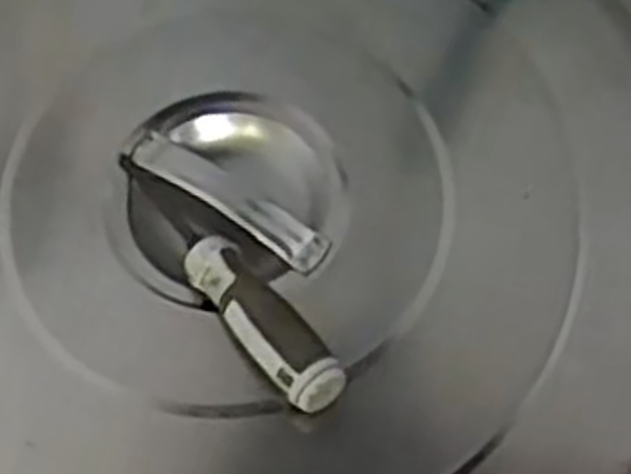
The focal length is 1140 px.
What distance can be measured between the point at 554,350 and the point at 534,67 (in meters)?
0.178

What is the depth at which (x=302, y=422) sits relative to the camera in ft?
1.878

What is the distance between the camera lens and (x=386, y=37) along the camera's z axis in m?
0.678

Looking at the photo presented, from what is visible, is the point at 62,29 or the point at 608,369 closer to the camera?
the point at 608,369

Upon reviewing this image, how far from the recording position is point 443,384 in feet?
1.897

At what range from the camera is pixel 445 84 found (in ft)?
2.188

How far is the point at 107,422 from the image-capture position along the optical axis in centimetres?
57.7

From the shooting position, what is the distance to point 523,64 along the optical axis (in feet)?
2.212

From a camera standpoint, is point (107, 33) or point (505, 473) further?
point (107, 33)

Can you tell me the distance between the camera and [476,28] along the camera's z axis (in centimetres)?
69.5

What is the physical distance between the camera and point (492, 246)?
2.004 ft

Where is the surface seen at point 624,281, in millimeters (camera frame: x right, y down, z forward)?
(169, 24, 618)

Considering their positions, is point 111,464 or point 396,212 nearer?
point 111,464

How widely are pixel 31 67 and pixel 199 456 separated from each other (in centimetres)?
25.1

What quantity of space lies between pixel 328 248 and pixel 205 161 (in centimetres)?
8.4

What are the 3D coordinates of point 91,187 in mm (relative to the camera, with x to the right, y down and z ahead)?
(-126, -28, 649)

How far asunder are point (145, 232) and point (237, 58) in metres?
0.118

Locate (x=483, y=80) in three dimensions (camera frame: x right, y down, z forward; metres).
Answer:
(0.098, -0.091, 0.666)

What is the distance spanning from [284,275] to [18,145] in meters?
0.172

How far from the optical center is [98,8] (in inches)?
26.76

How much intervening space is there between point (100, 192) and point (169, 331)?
9.7 centimetres
